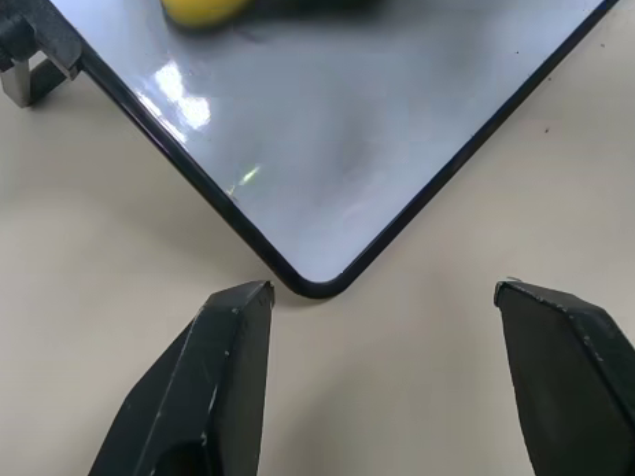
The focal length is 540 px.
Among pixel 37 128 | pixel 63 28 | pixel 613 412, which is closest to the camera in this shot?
pixel 613 412

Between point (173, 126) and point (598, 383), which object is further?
point (173, 126)

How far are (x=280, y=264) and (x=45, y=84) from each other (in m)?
0.120

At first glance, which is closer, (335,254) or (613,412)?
(613,412)

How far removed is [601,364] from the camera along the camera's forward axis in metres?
0.068

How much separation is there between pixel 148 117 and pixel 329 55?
0.054m

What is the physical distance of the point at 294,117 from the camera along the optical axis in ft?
0.508

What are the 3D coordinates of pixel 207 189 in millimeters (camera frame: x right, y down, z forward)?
(-29, -13, 148)

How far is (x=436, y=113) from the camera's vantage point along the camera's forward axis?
0.549 feet

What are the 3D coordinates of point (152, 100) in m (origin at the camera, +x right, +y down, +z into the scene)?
(-0.044, -0.037, 0.146)

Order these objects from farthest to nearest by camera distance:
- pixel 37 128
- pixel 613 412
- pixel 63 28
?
pixel 37 128, pixel 63 28, pixel 613 412

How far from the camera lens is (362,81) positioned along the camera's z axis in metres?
0.161

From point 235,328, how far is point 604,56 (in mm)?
180

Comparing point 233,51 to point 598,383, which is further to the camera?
point 233,51

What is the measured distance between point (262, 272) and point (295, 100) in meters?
0.051

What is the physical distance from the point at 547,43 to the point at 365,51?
6.8cm

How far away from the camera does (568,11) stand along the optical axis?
183 mm

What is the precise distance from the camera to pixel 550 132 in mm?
179

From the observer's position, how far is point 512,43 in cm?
17.7

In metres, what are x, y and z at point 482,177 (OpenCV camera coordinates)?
(0.053, -0.019, 0.173)

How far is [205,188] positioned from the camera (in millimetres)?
148

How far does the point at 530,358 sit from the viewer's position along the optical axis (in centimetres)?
8.9

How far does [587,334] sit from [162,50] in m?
0.127
